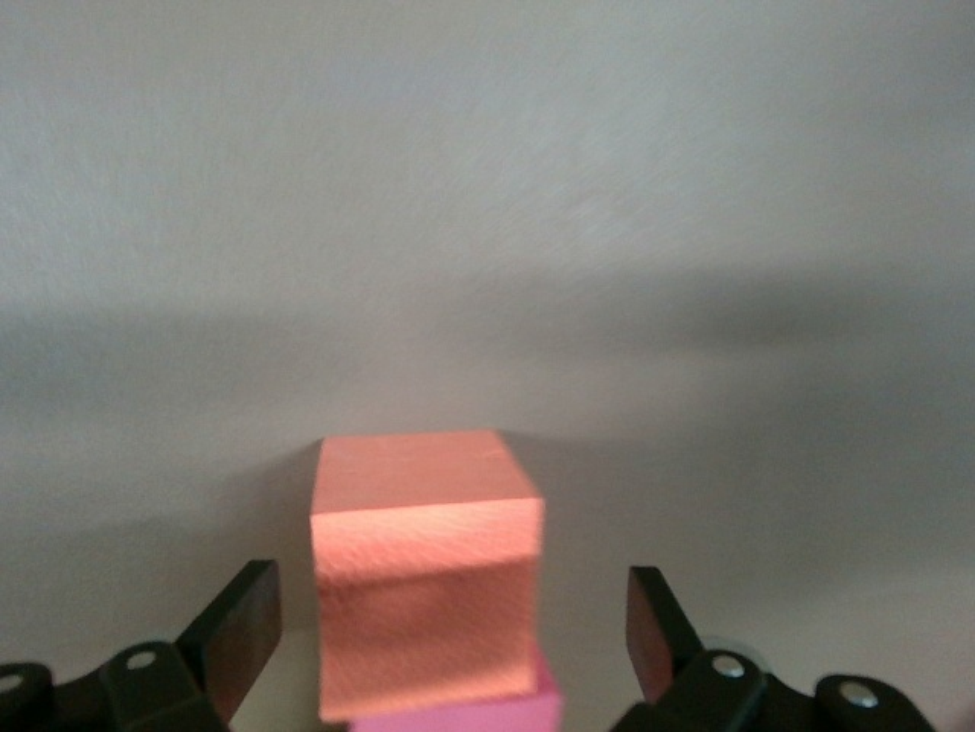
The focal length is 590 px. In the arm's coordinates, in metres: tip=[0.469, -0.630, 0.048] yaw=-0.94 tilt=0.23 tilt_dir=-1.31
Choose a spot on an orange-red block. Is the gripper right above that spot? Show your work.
Orange-red block: pixel (428, 586)
Where the gripper would land: (455, 595)
Offset right in the image ≈ -0.009 m
Offset up in the image ≈ 0.014 m
Image right, in the arm's axes = (cos(yaw), sin(yaw)) = (cos(-0.94), sin(-0.94)) = (0.590, -0.808)
Image up, in the arm's axes = (-sin(yaw), cos(yaw)) = (0.808, 0.590)
Move = offset right * image right + offset up * image up = -0.009 * (0.590, -0.808) + 0.014 * (0.808, 0.590) = (0.006, 0.016) m
Target = tip + move = (0.469, -0.630) + (0.006, 0.016) = (0.475, -0.614) m
Distance to move = sqrt(0.006^2 + 0.016^2) = 0.017 m
Lined up (within 0.02 m)? 0.017 < 0.02, so yes
